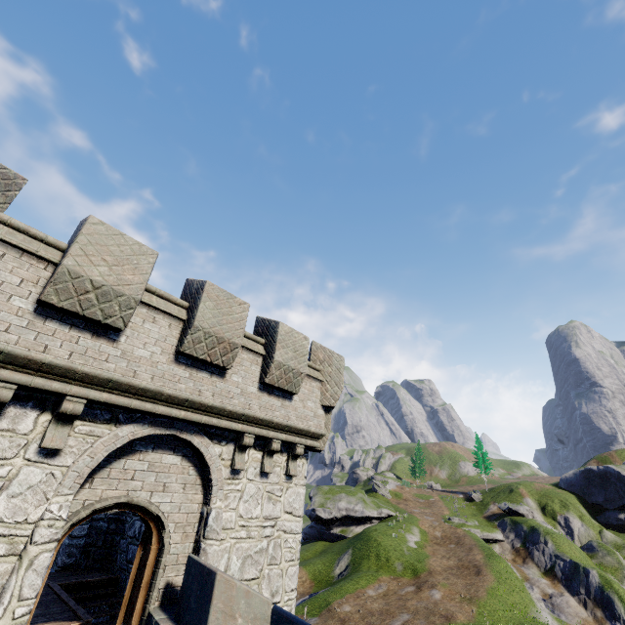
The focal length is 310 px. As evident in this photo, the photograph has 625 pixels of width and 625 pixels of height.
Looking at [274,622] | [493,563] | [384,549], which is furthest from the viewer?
[384,549]

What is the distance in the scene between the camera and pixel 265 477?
860 cm

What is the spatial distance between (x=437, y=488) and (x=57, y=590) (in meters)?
73.9

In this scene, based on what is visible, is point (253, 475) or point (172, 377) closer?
point (172, 377)

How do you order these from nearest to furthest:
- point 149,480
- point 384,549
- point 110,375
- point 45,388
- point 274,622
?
1. point 274,622
2. point 45,388
3. point 110,375
4. point 149,480
5. point 384,549

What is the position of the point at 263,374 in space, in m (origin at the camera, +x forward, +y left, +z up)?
(8.61, 1.36, -1.71)

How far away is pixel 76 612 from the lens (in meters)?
7.84

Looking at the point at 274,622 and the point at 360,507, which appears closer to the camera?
the point at 274,622

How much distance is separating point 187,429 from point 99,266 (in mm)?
3954

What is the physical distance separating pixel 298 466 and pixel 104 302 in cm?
712

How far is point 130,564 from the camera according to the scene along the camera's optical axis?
35.4 ft

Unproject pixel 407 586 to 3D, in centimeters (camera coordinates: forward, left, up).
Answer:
(3125, -952, -2739)

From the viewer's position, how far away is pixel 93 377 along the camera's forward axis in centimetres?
568

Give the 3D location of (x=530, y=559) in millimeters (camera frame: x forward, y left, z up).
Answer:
(39750, -27763, -31365)

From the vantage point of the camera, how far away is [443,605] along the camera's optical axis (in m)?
27.1

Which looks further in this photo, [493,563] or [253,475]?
[493,563]

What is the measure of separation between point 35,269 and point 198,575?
20.3 feet

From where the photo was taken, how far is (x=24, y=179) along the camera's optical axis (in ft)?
19.1

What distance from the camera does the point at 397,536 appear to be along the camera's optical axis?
39938mm

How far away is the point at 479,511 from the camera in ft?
178

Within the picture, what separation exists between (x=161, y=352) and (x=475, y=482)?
85498 mm

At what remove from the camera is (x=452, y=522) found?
45281 mm

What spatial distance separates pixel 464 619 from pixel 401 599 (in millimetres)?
5832
